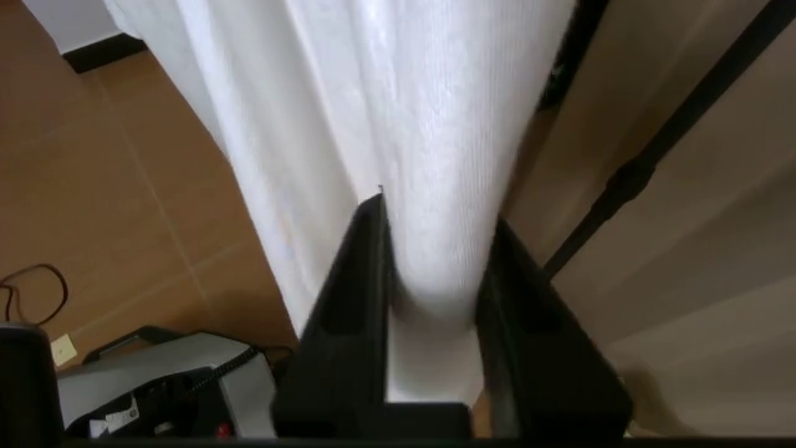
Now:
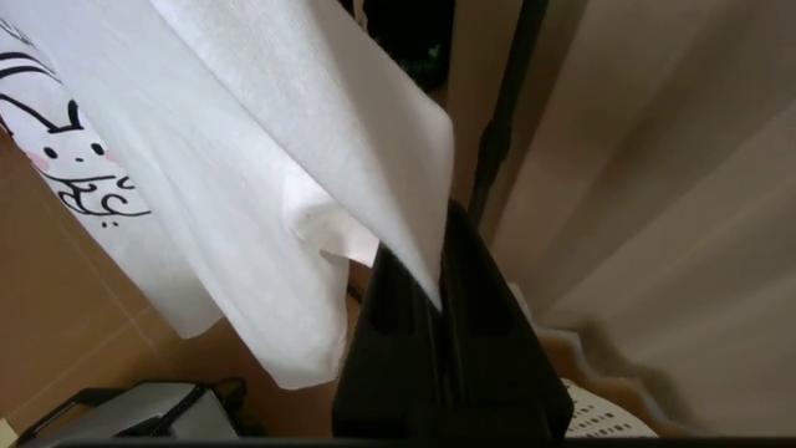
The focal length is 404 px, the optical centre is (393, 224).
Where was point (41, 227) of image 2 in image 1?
[125, 164]
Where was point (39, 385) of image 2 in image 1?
[102, 311]
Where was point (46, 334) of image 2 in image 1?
[115, 265]
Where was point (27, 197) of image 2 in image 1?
[118, 134]
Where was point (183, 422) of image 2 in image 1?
[232, 378]
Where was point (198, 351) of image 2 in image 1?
[248, 312]
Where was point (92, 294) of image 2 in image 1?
[160, 237]
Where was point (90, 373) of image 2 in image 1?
[147, 311]
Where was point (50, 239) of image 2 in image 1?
[131, 177]
